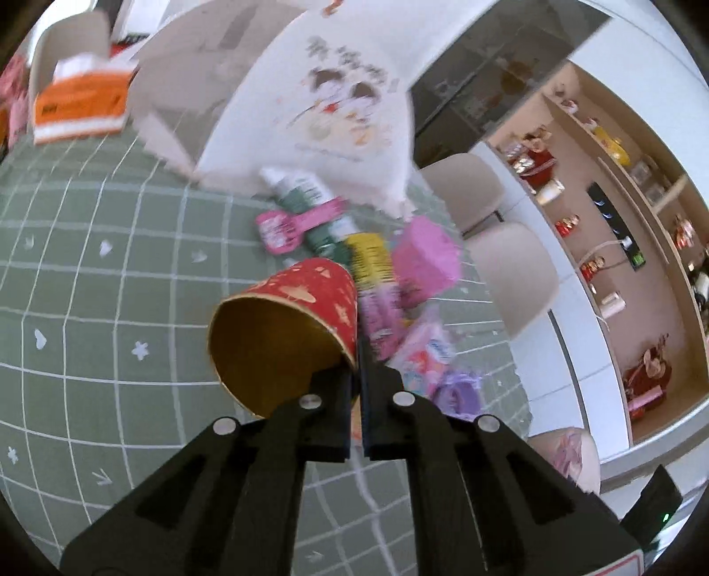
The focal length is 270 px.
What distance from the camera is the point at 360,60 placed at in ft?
1.01

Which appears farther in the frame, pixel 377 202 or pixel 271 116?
pixel 377 202

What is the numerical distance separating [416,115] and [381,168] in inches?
61.81

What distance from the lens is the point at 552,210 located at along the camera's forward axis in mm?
1135

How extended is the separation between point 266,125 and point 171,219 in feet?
0.53

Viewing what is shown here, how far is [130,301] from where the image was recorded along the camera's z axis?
165 mm

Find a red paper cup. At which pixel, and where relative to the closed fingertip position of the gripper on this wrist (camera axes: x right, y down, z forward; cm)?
[306,292], offset (-1.8, -3.1, -2.6)

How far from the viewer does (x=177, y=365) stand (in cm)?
16.9

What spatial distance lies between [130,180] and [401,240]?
0.32m

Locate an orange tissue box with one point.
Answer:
[79, 106]

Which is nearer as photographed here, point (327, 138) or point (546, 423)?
point (327, 138)

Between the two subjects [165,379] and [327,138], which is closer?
[165,379]

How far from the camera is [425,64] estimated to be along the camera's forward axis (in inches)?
58.46

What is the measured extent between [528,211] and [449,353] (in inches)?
42.05

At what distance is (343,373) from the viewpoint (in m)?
0.09

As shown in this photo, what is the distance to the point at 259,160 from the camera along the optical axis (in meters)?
0.30

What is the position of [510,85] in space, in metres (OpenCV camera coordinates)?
(0.875, -1.086, 1.021)

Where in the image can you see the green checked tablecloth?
(89, 275)

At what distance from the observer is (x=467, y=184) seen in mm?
1056

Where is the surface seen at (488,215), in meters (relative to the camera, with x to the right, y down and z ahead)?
(0.547, -0.267, 0.981)
